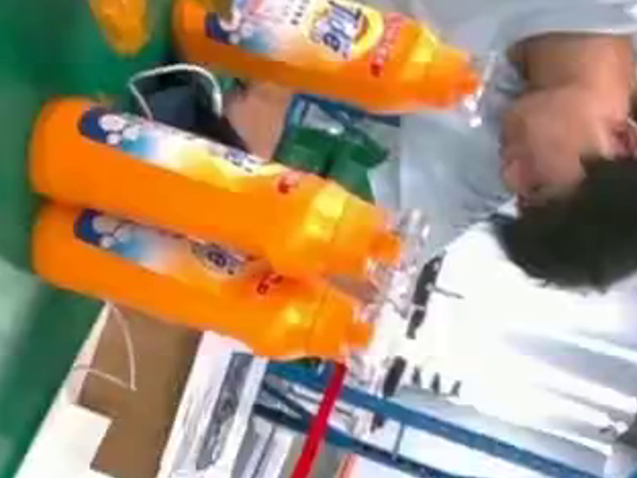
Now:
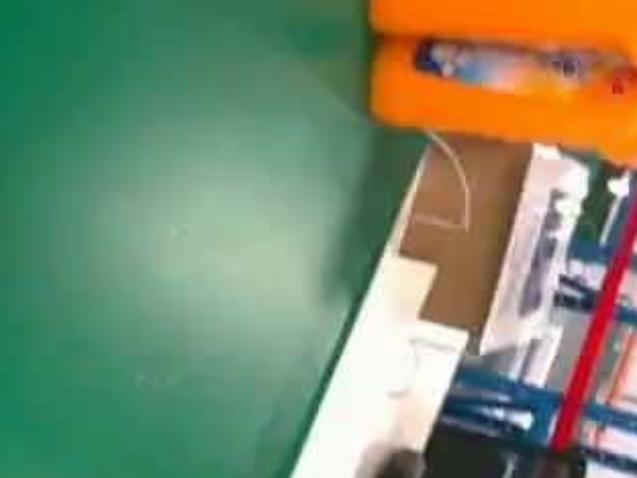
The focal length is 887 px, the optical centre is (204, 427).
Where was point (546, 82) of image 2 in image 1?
[198, 271]
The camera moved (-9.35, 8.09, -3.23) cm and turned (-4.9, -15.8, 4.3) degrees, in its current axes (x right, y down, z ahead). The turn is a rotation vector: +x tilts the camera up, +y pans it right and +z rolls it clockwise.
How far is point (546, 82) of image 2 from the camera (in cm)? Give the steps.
Same point in image 1: (198, 271)
Lens distortion: small
Corrected for the turn = (198, 271) rotated by (4.9, 15.8, -4.3) degrees = (435, 175)
Disparity in x = 435 - 546 = -111 px
Pixels from centre = 435 - 204 = 231 px
Depth = (focal length × move right - pixels from centre × move ahead) / disparity = (887 × (-9.35) - 231 × (-3.23)) / (-111) = (-8293.45 - (-746.13)) / (-111) = -7547.32 / (-111) = 68.0 cm
